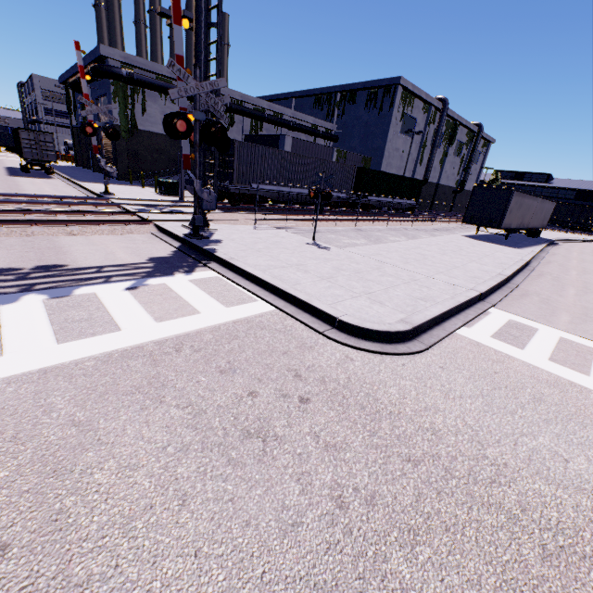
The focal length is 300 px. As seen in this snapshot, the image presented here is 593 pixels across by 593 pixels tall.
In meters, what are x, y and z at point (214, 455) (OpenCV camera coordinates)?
(-0.83, 1.61, 3.00)

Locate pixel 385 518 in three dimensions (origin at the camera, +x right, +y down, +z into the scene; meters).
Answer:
(0.80, 1.97, 2.64)

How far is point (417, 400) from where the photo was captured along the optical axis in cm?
420

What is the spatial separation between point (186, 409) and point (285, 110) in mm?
43231

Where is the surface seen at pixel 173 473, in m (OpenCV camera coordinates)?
(-1.15, 1.65, 2.77)

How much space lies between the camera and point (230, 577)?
2.11m

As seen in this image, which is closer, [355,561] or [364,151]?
[355,561]

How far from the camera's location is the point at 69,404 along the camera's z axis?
336cm

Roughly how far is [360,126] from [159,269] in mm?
43960

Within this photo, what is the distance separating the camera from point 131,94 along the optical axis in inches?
1096

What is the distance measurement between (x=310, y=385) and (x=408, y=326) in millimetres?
2637

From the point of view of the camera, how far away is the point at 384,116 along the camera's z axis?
39906 mm

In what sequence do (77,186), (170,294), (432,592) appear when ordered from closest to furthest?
1. (432,592)
2. (170,294)
3. (77,186)

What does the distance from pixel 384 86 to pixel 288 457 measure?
47.4m

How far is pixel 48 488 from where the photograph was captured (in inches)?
98.7

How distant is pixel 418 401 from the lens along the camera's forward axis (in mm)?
4184

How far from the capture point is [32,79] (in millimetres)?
59219

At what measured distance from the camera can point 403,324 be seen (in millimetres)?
5855

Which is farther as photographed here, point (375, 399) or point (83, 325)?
point (83, 325)

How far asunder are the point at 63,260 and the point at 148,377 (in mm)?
5719

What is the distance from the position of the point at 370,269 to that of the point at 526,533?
7.62m

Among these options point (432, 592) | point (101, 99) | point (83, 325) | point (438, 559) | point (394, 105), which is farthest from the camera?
point (394, 105)

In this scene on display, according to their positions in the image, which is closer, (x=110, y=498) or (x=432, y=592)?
(x=432, y=592)
